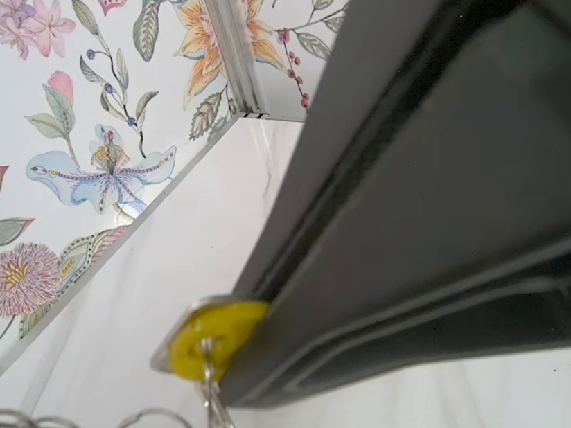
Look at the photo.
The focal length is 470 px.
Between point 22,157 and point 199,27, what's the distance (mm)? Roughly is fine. 351 millimetres
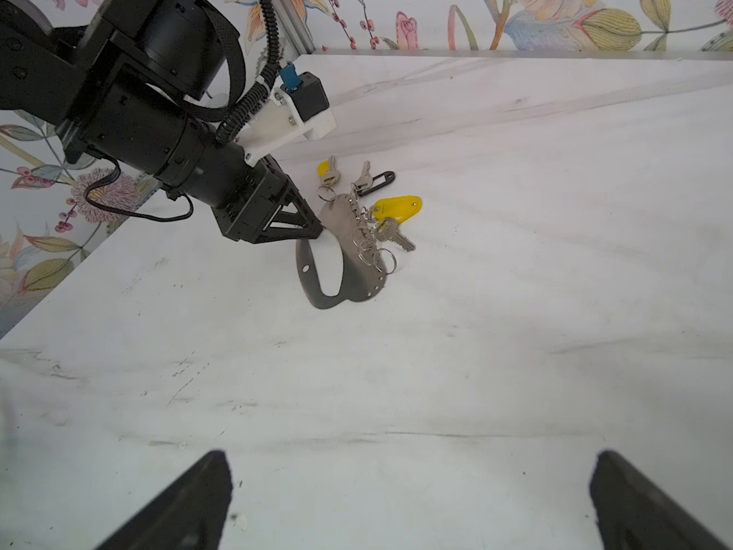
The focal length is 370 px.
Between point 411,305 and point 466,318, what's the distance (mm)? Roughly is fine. 50 millimetres
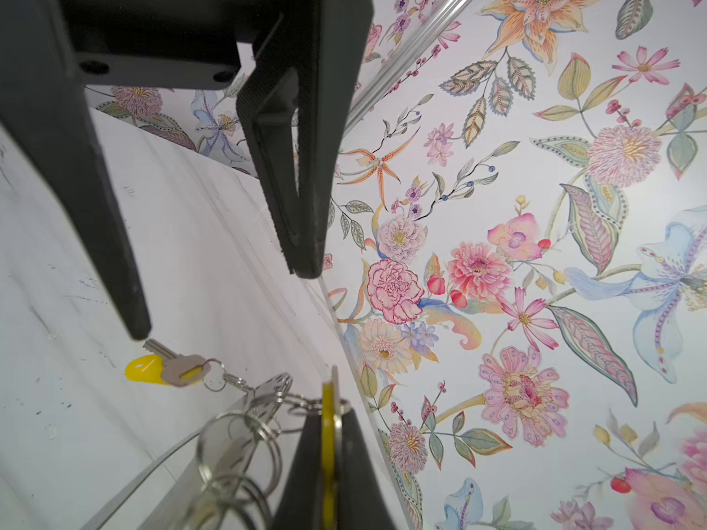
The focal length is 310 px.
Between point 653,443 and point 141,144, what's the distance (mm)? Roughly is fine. 976 millimetres
